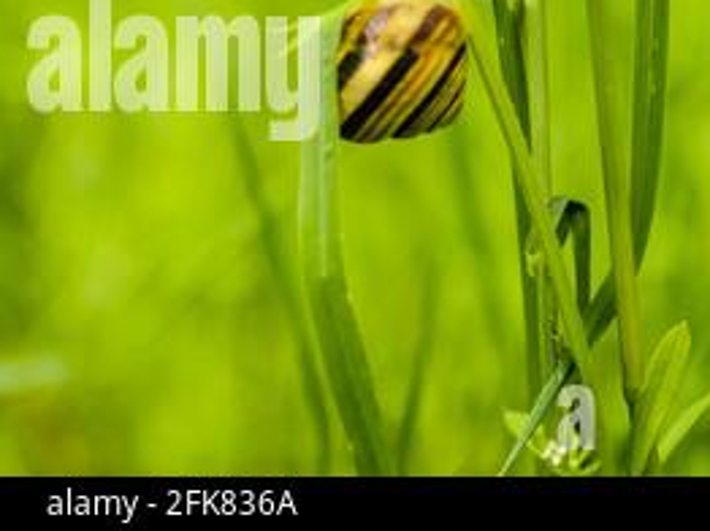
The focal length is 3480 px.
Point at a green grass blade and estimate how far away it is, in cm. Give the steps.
Pixel: (334, 280)
Opposite edges: (323, 20), (361, 470)
Size in the image = √((361 - 323)² + (470 - 20)²) = 452 px
Physical size ≈ 5.1 cm
Distance = focal length × physical size / size in the image = 3480 × 5.1 / 452 = 39.3 cm
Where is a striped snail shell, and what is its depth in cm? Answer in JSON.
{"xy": [402, 60], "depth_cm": 38.5}
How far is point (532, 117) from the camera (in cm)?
40.2
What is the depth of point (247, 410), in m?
0.587
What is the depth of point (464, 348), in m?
0.603
